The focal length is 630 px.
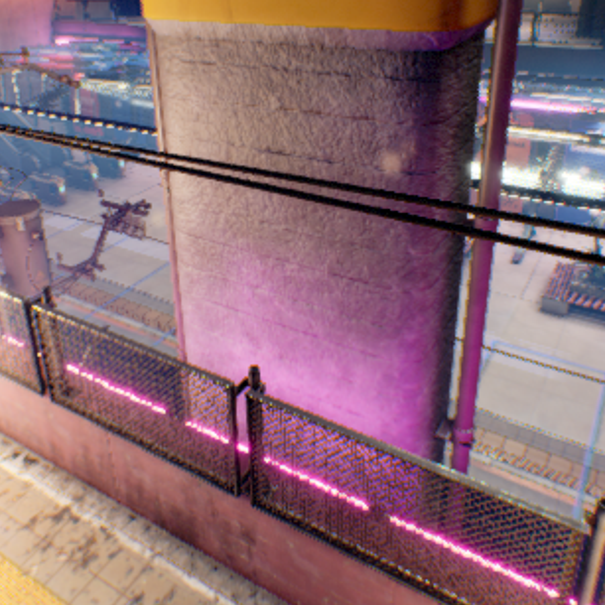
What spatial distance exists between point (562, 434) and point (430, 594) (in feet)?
42.3

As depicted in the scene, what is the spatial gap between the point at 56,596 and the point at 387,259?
4318 millimetres

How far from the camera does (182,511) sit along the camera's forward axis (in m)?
6.41

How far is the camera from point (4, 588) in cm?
620

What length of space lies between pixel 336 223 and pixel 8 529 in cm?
457

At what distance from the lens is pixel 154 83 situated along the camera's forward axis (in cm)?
671

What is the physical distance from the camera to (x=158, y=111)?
6.87m

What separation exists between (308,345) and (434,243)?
72.5 inches

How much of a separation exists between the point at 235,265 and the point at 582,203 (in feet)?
27.2

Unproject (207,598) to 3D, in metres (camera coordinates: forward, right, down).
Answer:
(6.19, -0.88, 2.58)

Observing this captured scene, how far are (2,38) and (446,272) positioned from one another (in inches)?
1398

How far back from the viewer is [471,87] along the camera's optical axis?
5.69 metres

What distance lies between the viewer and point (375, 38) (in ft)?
15.9

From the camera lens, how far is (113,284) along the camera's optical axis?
2278cm

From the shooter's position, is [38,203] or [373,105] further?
[38,203]

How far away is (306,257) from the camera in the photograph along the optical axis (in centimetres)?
631

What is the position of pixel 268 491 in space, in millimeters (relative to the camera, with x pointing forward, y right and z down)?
(5836, -316, 1574)

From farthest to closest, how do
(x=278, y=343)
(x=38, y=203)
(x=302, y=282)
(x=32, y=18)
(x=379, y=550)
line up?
(x=32, y=18), (x=38, y=203), (x=278, y=343), (x=302, y=282), (x=379, y=550)

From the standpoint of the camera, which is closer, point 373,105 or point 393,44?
point 393,44

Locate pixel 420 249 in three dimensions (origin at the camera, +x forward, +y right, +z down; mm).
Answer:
(5744, 1045, -524)

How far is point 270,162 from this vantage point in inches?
235

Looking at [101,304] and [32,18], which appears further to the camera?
[32,18]

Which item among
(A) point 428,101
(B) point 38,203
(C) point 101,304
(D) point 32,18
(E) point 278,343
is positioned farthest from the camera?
(D) point 32,18
